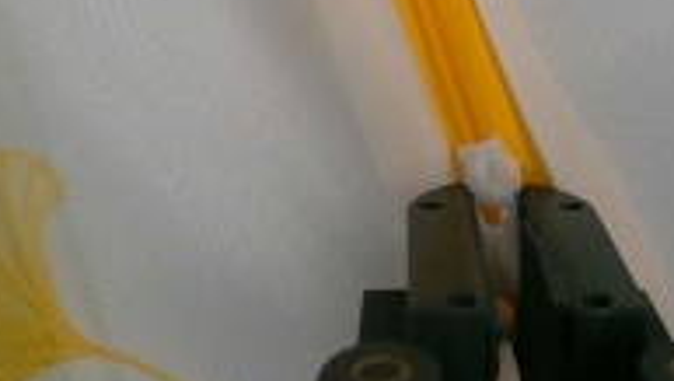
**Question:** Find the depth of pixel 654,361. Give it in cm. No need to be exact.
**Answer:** 7 centimeters

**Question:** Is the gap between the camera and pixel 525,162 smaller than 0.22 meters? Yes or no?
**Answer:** yes

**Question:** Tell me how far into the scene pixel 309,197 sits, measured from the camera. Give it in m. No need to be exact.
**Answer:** 0.12 meters

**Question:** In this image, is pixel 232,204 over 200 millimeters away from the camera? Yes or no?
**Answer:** no

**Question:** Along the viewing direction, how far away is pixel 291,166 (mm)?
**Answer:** 117 millimeters

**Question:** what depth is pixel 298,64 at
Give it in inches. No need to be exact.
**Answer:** 5 inches

